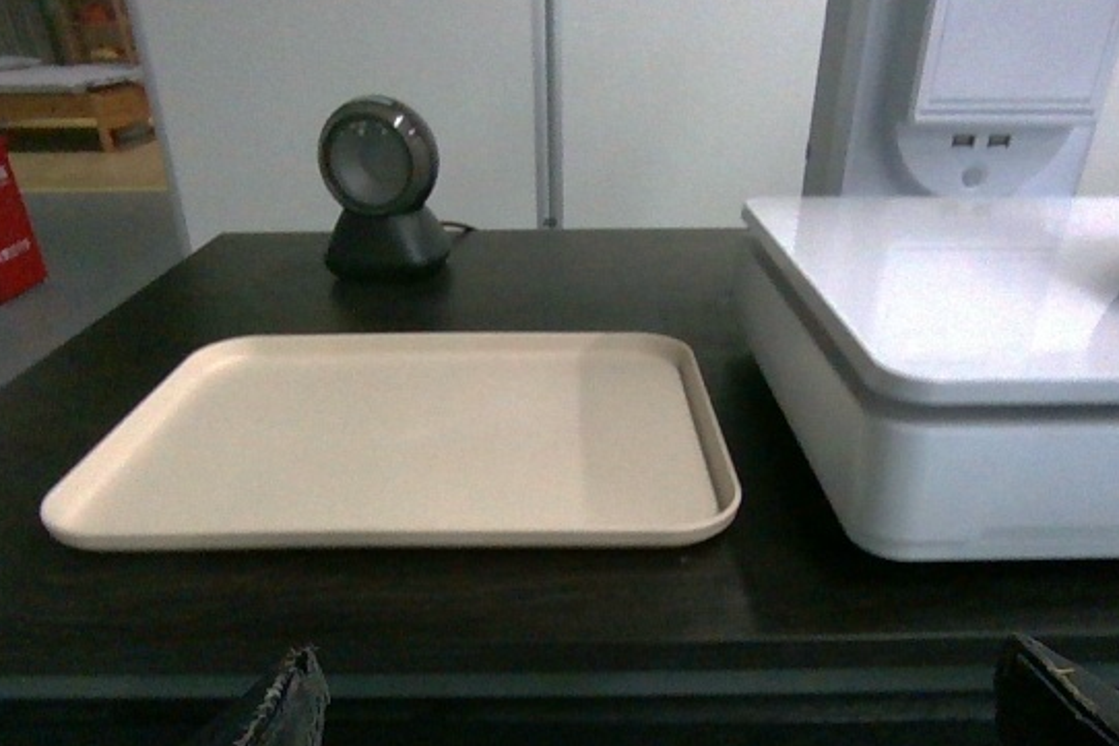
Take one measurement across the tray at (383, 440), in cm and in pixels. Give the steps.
Physical size ≈ 30.6 cm
Edges: (99, 442), (721, 438)
Apparent size = √((721 - 99)² + (442 - 438)²) = 622 px
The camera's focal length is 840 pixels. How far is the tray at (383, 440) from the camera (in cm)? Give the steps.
Depth = focal length · physical size / apparent size = 840 · 30.6 / 622 = 41.3 cm
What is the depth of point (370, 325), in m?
0.590
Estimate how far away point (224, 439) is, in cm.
43.7
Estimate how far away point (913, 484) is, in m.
0.298
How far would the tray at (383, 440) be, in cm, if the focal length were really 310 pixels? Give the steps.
Depth = focal length · physical size / apparent size = 310 · 30.6 / 622 = 15.3 cm
